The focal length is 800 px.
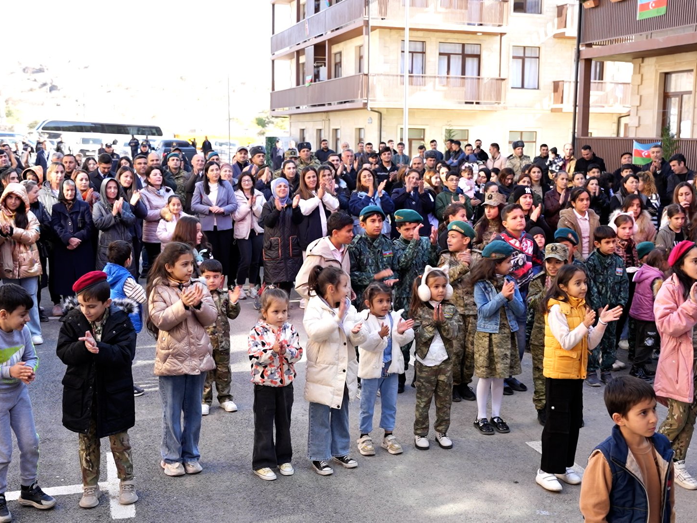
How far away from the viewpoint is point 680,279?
5.61 meters

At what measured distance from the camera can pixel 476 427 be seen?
22.3 feet

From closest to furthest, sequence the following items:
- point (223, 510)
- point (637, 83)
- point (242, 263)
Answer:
1. point (223, 510)
2. point (242, 263)
3. point (637, 83)

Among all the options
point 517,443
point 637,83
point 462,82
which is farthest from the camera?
point 462,82

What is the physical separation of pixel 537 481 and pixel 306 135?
1626 inches

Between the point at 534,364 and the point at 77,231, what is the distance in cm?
595

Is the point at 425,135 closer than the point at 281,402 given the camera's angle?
No

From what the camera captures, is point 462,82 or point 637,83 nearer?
point 637,83

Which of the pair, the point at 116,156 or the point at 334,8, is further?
the point at 334,8

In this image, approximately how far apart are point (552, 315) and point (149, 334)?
222 inches

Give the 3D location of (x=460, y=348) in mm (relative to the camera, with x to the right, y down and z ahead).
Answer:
(987, 768, 7112)

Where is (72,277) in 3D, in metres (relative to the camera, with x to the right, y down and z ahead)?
(-3.53, 0.20, 10.26)

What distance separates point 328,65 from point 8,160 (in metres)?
28.0

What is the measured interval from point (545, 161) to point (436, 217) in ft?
26.8

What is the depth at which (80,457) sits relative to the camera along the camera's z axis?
16.9 feet

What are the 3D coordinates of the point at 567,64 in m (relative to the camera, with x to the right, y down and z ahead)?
(10.05, -9.05, 36.90)

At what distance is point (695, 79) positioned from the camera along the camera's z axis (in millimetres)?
20599

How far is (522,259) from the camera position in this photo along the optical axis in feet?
25.2

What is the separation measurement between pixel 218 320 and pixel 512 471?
2738 mm

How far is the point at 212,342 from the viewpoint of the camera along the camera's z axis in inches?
273

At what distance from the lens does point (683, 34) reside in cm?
1928

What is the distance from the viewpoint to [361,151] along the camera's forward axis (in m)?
24.9

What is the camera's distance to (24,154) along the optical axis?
18997 millimetres
